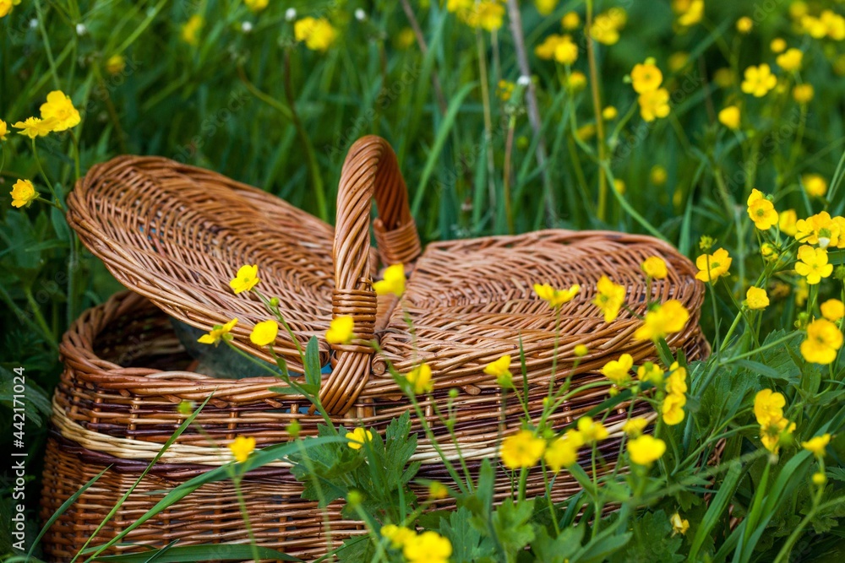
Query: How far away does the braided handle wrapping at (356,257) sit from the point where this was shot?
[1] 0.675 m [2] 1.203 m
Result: [1] 0.675 m
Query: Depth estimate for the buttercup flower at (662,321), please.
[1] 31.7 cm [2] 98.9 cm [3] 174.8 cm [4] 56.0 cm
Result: [4] 56.0 cm
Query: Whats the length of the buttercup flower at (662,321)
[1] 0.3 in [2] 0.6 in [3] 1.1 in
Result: [3] 1.1 in
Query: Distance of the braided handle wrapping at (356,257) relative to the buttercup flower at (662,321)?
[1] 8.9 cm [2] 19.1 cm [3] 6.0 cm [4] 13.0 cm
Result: [2] 19.1 cm
